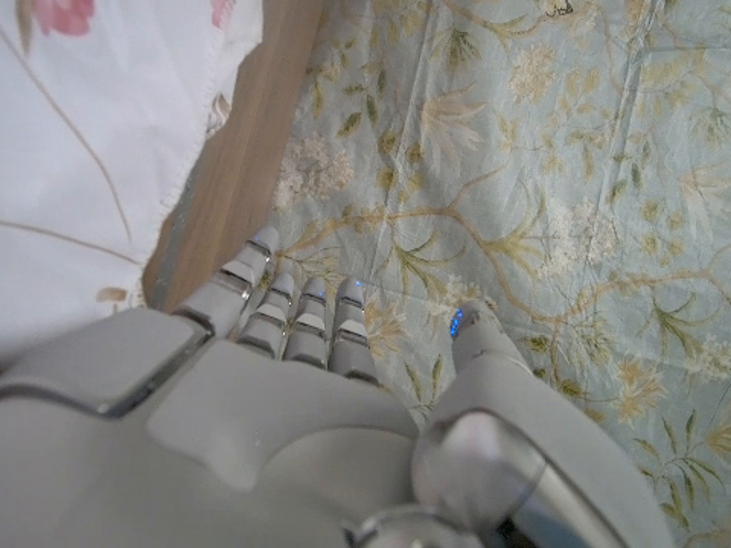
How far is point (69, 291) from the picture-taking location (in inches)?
3.07

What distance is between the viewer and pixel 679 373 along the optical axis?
0.58m

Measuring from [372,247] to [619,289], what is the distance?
392 millimetres

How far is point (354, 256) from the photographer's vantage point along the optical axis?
1.664 ft

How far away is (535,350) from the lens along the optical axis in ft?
1.76

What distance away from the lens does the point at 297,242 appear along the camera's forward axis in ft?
1.63

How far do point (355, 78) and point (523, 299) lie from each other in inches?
15.57

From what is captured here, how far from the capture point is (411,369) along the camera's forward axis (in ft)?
1.70

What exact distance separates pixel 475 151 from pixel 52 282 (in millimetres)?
528

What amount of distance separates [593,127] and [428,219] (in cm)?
28.8

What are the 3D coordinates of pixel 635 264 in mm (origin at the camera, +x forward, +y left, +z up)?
(570, -419, 13)

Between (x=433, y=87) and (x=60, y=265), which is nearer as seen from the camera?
(x=60, y=265)

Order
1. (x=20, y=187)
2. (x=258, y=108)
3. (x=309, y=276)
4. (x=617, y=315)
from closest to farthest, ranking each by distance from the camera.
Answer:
1. (x=20, y=187)
2. (x=258, y=108)
3. (x=309, y=276)
4. (x=617, y=315)

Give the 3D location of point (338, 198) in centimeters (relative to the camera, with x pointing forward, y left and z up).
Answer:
(50.7, 4.2, 10.3)

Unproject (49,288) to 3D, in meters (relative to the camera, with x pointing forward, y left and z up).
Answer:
(0.073, 0.074, -0.003)

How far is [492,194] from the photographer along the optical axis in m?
0.52

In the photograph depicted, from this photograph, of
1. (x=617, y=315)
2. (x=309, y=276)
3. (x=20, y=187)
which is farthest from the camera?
(x=617, y=315)

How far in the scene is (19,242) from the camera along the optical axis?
0.224ft

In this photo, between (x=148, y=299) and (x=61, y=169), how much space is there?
0.15 metres

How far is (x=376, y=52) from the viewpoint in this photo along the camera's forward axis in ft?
1.68

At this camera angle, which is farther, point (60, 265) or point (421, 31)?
point (421, 31)

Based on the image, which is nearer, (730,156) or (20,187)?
(20,187)

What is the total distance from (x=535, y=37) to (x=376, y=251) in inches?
14.73
